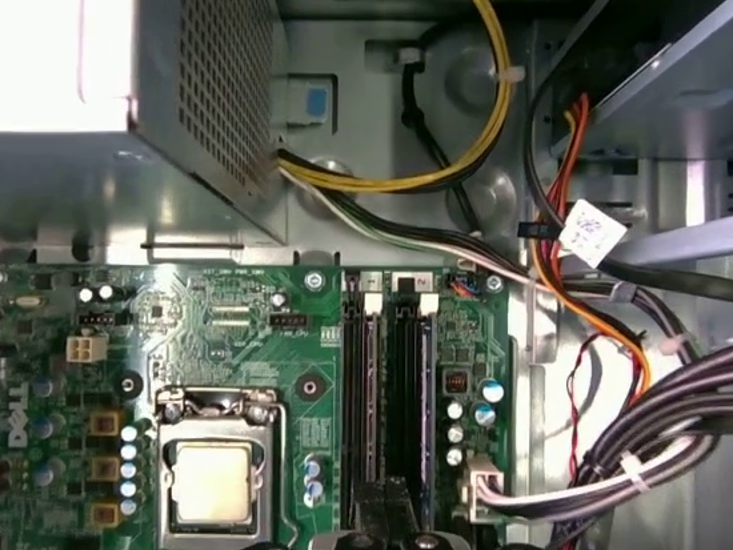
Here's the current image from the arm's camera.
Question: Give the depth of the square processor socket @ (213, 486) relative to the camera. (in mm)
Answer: about 203mm

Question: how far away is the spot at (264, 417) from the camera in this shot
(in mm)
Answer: about 208mm

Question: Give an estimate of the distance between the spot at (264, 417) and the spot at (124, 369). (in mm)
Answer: about 61mm

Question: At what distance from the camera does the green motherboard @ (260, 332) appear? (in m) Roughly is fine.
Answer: about 0.21m

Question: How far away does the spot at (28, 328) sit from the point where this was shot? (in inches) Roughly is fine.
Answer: about 8in

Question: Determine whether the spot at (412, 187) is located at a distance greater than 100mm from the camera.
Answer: yes

